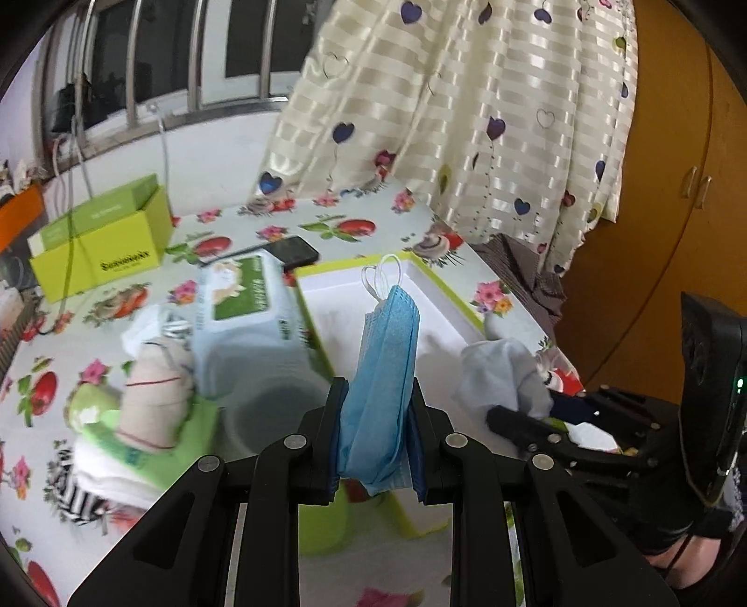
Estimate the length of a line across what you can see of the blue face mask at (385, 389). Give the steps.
Actual size ≈ 2.1 cm
Edges: (349, 388), (411, 391)
Size in pixels = √((411 − 349)² + (391 − 388)²) = 62 px
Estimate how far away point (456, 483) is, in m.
0.065
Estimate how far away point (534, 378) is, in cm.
15.5
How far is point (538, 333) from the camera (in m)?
0.292
